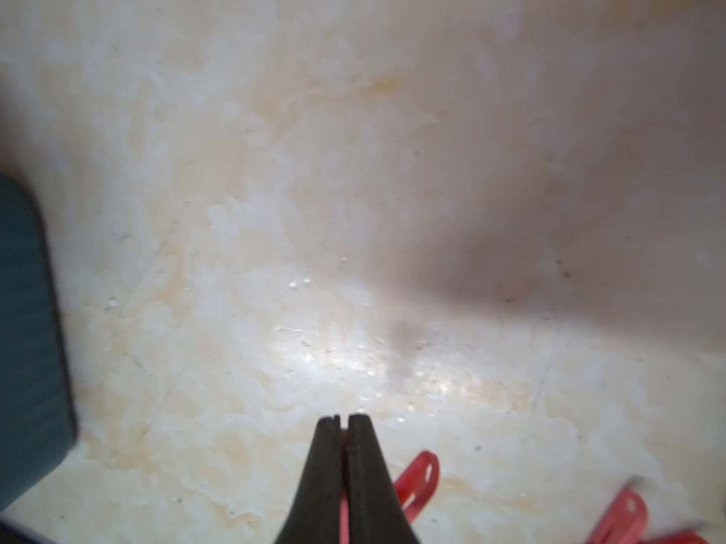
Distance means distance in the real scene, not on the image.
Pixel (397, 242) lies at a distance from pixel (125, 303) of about 183 millimetres.
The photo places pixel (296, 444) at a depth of 177 millimetres.
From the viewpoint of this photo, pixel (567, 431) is 140 millimetres away.
